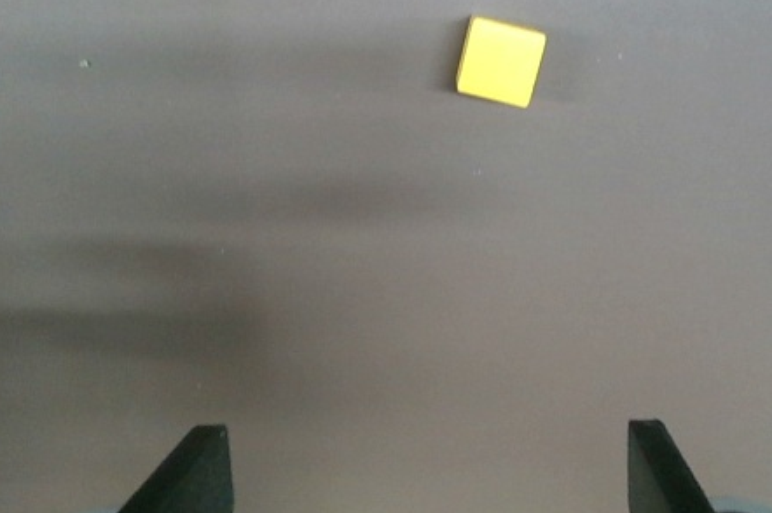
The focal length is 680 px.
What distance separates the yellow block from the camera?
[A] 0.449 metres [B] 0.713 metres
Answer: A
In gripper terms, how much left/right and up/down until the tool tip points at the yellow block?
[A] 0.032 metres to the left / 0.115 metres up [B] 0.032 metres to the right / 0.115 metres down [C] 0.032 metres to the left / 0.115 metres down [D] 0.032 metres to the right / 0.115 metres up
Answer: D
